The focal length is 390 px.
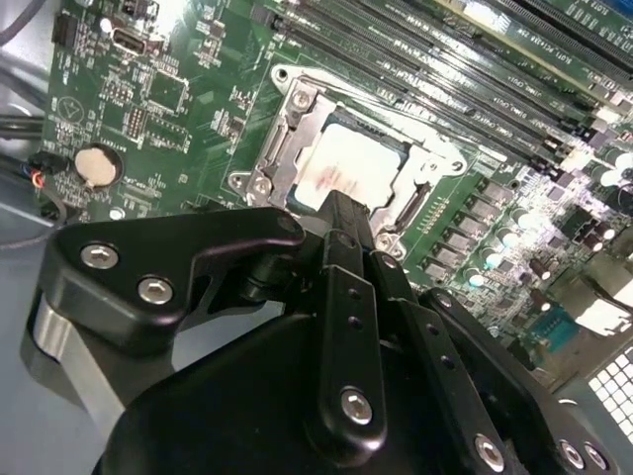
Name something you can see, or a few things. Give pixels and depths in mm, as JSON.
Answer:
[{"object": "cpu", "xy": [346, 163], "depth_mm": 187}]

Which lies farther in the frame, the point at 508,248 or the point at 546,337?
the point at 546,337

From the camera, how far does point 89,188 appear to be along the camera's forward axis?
205 mm

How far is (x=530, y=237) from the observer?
0.212 meters

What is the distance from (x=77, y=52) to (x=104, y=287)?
15.8cm

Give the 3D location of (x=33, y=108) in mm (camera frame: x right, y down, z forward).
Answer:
(-147, -66, 202)

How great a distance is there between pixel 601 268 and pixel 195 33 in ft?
0.770

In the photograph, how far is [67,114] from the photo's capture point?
188 mm

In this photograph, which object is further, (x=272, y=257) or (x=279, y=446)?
(x=272, y=257)

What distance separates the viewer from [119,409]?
0.206 feet

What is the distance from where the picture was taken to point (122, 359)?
0.226ft

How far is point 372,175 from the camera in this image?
19.0 centimetres

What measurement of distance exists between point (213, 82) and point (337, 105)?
58mm

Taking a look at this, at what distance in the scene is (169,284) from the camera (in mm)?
75

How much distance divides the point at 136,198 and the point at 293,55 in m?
0.110

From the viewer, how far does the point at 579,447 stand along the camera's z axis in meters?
0.083

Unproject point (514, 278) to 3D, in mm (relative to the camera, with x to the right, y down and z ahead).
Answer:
(115, 25, 225)

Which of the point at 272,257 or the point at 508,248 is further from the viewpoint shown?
the point at 508,248
